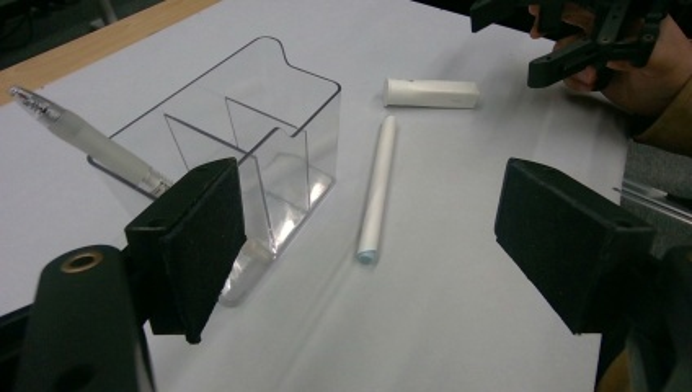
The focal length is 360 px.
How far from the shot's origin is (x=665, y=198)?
1.209 m

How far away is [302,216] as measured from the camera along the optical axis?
25.3 centimetres

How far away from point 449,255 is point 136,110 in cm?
30.6

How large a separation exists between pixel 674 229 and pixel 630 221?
1.465 metres

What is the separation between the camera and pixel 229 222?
0.096m

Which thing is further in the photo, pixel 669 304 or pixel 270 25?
pixel 270 25

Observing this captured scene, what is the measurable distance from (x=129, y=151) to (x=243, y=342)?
12.2 centimetres

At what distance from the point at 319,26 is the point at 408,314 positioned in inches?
14.43

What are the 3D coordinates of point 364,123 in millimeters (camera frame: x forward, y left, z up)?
(331, -17, 68)

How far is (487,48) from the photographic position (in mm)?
423

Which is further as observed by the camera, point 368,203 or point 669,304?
point 368,203

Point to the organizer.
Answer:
[245, 139]

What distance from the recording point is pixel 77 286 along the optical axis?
6.1cm

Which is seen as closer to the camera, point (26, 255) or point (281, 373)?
point (281, 373)

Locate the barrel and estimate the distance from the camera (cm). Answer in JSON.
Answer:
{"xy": [376, 188], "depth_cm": 26.8}

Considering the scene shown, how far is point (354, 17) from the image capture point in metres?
0.460

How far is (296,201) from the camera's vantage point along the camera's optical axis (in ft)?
0.754

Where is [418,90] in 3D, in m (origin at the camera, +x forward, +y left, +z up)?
(0.332, -0.068, 0.099)

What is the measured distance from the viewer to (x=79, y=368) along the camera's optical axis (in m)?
0.048

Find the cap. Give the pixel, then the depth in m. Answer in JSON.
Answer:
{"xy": [430, 93], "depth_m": 0.333}
